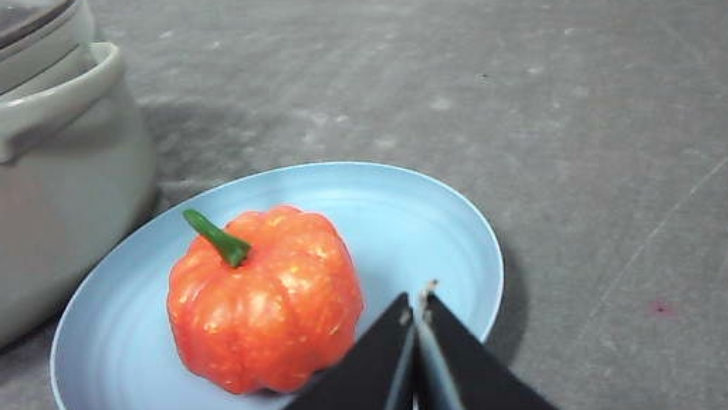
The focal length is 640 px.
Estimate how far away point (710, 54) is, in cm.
49.1
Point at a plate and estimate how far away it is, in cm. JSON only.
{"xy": [420, 231], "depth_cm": 34.1}
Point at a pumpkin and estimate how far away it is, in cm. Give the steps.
Pixel: (266, 295)
Edges: (173, 333), (355, 272)
Size in pixels = √((355 − 173)² + (333 − 272)²) = 192 px
True size ≈ 7.4 cm
Distance from the camera = focal length × true size / size in pixels = 640 × 7.4 / 192 = 24.7 cm
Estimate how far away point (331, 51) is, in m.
0.59
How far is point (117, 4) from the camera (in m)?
0.81
